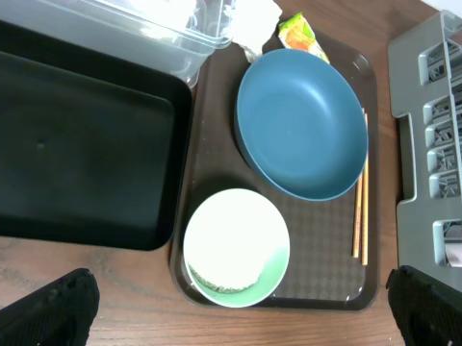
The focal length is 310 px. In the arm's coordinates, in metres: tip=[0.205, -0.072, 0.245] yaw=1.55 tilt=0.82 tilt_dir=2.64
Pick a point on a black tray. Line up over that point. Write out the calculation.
Black tray: pixel (60, 120)
Where the gripper would land: (127, 259)
Gap right in the picture ≈ -0.079 m
Gap up in the picture ≈ 0.135 m
Picture right, in the arm's axes = (cos(yaw), sin(yaw)) = (cos(1.55), sin(1.55)) = (0.021, 1.000)
Picture up, in the arm's axes = (-sin(yaw), cos(yaw)) = (-1.000, 0.021)
Move = gap right × picture right + gap up × picture up = -0.079 × (0.021, 1.000) + 0.135 × (-1.000, 0.021) = (-0.137, -0.076) m
Goal = tip + move = (0.205, -0.072) + (-0.137, -0.076) = (0.068, -0.148) m
Length of the move = √((-0.137)² + (-0.076)²) = 0.157 m
Already lined up (within 0.02 m)? 0.157 ≥ 0.02, so no
